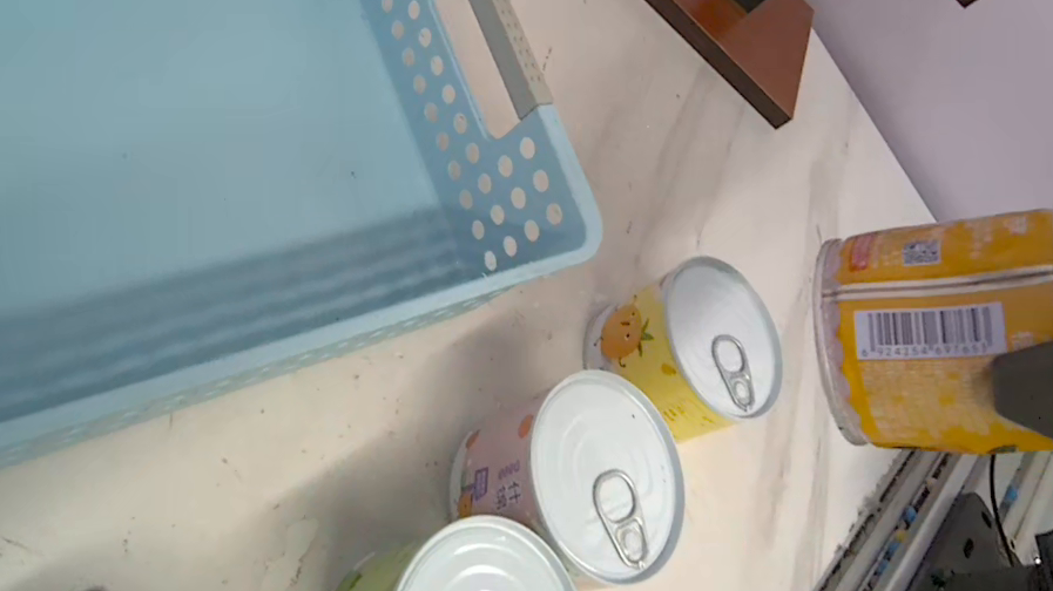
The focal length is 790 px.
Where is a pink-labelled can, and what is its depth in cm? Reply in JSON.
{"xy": [568, 463], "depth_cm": 29.7}
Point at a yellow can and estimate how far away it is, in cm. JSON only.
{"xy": [686, 341], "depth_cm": 35.9}
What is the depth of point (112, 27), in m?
0.332
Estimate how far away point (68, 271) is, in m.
0.284
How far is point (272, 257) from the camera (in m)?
0.328
